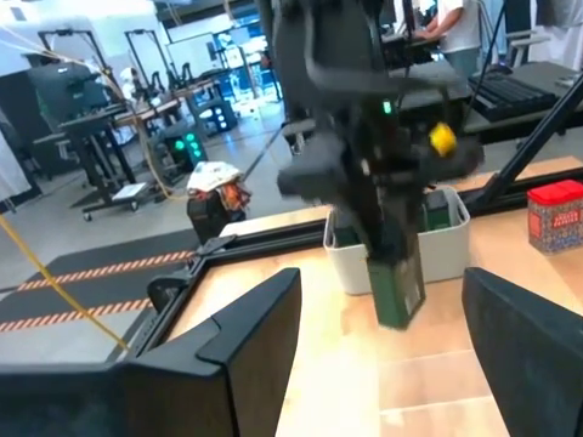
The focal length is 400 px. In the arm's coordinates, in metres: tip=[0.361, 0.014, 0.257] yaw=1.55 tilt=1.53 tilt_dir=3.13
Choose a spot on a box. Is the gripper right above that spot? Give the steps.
Box: at (443, 243)
Where the gripper would land: below the picture
Offset right in the picture ≈ 0.074 m
Offset up in the picture ≈ 0.352 m
Picture right, in the arm's axes = (cos(yaw), sin(yaw)) = (cos(1.55), sin(1.55)) = (0.021, 1.000)
Picture up, in the arm's axes = (-sin(yaw), cos(yaw)) = (-1.000, 0.021)
Move = offset right × picture right + offset up × picture up = 0.074 × (0.021, 1.000) + 0.352 × (-1.000, 0.021) = (-0.350, 0.081) m
Goal = tip + move = (0.361, 0.014) + (-0.350, 0.081) = (0.011, 0.095) m
Distance to move = √((-0.350)² + 0.081²) = 0.359 m
Lined up (within 0.02 m)? 0.359 ≥ 0.02, so no
